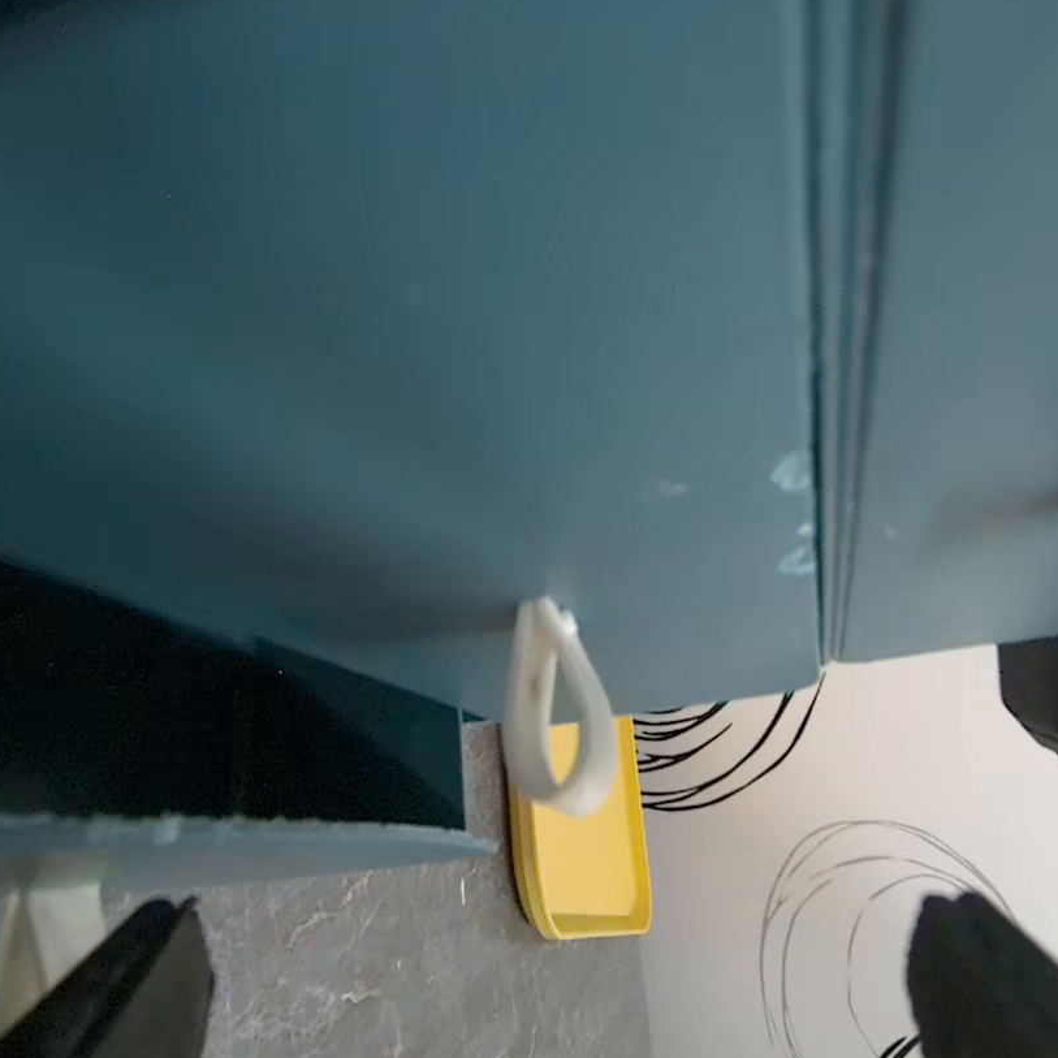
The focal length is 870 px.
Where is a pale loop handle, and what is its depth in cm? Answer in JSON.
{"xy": [544, 627], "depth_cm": 11.0}
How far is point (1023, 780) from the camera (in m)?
0.656
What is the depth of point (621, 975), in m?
0.559
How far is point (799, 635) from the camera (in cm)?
14.3
